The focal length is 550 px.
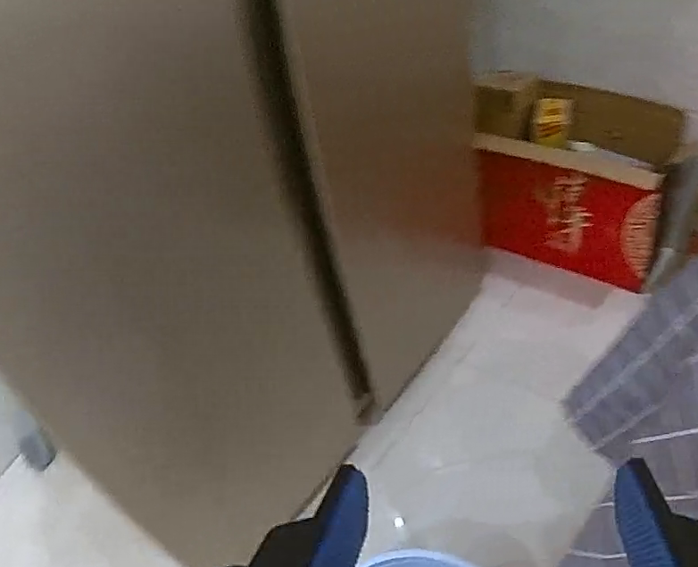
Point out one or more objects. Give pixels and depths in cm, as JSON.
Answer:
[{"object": "red box", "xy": [568, 216], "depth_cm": 118.0}, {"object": "shiny white floor", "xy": [484, 454], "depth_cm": 95.1}, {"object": "big tan fridge", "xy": [126, 141], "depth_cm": 50.9}]

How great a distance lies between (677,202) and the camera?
116.2cm

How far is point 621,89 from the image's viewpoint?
1.126 m

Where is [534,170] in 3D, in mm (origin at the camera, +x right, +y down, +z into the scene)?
(401, -256, 1157)

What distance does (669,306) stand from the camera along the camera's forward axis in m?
0.344

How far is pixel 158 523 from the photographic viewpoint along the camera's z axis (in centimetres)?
67.0

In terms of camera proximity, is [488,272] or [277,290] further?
[488,272]

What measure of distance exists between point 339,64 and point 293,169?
0.152m

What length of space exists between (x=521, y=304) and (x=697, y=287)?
935 mm

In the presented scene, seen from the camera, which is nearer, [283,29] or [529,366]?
[283,29]

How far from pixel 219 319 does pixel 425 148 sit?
46.6 centimetres

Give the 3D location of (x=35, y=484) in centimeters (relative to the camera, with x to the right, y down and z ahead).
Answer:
(-79.9, 44.5, 112.4)

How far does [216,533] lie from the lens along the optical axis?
2.521ft

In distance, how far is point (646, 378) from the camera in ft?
1.291

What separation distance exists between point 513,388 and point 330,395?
0.386 m

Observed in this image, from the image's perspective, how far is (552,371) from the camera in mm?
1059

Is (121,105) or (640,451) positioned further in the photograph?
(121,105)

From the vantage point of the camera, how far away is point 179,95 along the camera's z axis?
53.9 cm
